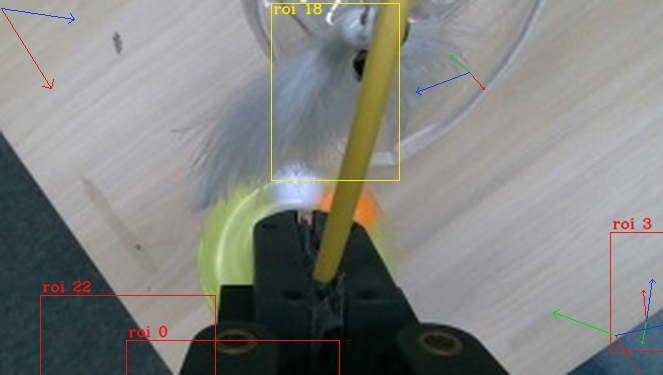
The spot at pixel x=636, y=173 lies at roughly 16 in from the camera.
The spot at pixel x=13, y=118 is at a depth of 15 in.
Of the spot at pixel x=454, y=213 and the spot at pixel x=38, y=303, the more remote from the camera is the spot at pixel x=38, y=303.
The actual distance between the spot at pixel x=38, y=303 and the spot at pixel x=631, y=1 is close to 40 in.
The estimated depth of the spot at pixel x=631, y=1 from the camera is 16 in.
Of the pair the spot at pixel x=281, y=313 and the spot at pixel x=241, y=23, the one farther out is the spot at pixel x=241, y=23.
